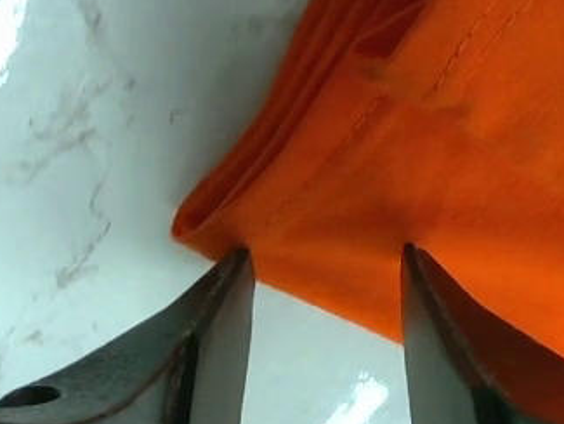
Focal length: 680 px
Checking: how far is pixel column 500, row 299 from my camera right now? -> Approx. 0.166m.
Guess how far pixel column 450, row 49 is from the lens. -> Approx. 0.112m.
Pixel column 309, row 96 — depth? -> Approx. 0.134m.
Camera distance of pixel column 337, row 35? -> Approx. 0.126m.
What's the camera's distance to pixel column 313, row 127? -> Approx. 0.136m.
